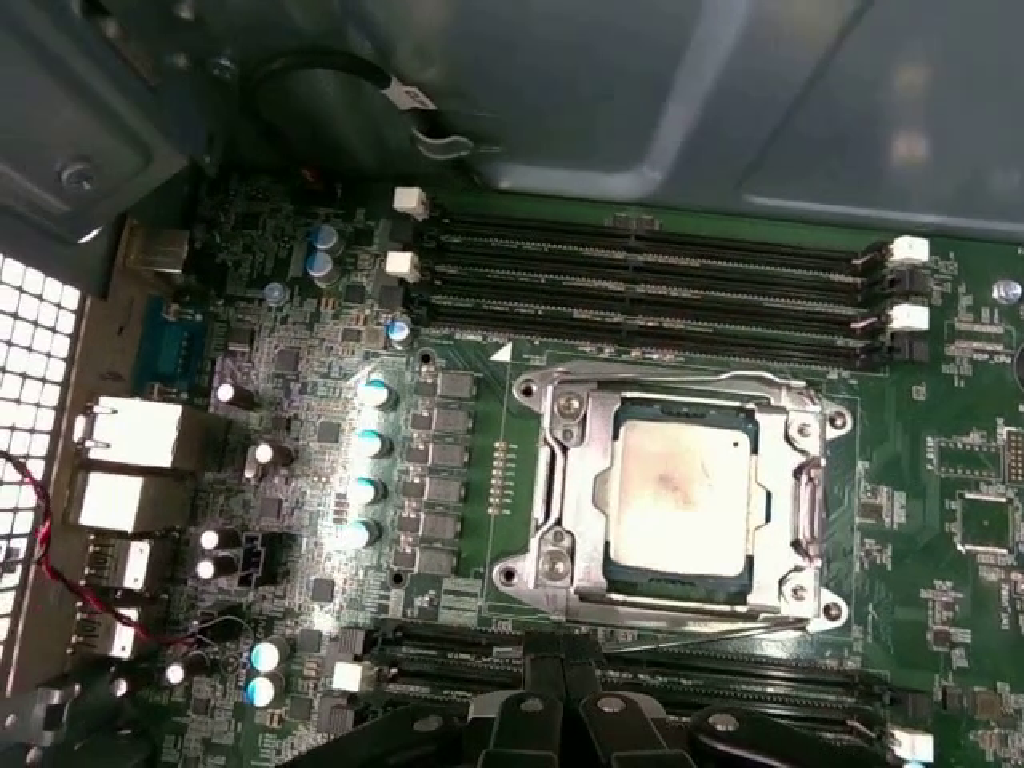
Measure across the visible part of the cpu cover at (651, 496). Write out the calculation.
Actual size ≈ 8.3 cm
Edge pixels: (537, 489), (823, 507)
Apparent size = √((823 − 537)² + (507 − 489)²) = 287 px
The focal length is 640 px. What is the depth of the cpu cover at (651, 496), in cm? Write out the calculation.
Depth = focal length × actual size / apparent size = 640 × 8.3 / 287 = 18.5 cm
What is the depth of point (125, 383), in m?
0.179
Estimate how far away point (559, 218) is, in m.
0.202
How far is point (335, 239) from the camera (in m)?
0.193
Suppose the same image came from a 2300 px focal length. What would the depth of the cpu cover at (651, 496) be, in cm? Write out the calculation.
Depth = focal length × actual size / apparent size = 2300 × 8.3 / 287 = 66.5 cm
